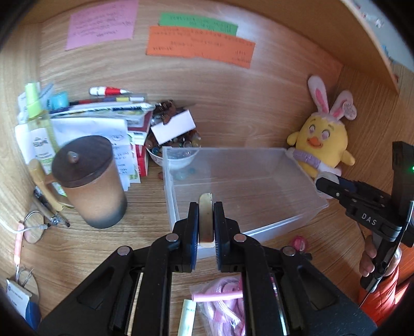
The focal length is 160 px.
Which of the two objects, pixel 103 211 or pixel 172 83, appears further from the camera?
pixel 172 83

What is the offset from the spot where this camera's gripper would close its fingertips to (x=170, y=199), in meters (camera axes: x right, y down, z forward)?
(-0.041, 0.002, 0.042)

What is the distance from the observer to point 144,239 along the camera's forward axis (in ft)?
0.66

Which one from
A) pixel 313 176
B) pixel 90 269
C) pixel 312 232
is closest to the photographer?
pixel 90 269

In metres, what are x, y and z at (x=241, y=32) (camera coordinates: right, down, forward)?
(0.067, -0.262, 0.223)

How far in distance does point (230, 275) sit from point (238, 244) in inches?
6.37

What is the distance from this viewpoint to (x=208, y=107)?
327 mm

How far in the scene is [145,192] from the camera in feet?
0.87

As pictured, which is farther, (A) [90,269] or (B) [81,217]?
(B) [81,217]

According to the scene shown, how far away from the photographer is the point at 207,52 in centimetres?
24.4

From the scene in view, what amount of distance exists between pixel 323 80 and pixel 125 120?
496 mm

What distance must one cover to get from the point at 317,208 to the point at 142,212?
0.920 ft

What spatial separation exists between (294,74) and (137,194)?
0.44 m

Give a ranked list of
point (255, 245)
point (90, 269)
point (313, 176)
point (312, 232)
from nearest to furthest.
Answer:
point (255, 245) < point (90, 269) < point (312, 232) < point (313, 176)

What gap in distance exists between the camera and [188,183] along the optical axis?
0.30 m

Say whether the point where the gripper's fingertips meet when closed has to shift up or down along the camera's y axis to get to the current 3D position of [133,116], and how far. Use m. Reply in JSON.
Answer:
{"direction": "up", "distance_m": 0.099}

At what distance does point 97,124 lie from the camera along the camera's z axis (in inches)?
6.18

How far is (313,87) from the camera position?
311 millimetres

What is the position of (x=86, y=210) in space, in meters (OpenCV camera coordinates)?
(-0.153, 0.055, 0.154)

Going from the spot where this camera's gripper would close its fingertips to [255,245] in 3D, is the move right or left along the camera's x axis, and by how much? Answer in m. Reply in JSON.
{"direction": "right", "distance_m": 0.023}

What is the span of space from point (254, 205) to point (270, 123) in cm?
23.3

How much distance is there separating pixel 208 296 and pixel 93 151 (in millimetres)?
203

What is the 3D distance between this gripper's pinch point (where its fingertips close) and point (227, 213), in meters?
0.14

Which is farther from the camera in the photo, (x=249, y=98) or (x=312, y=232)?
(x=249, y=98)

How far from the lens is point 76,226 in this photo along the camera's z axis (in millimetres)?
179

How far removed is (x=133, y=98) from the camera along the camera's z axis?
0.23 metres

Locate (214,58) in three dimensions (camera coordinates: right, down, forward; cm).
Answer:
(1.4, -21.1, 25.5)
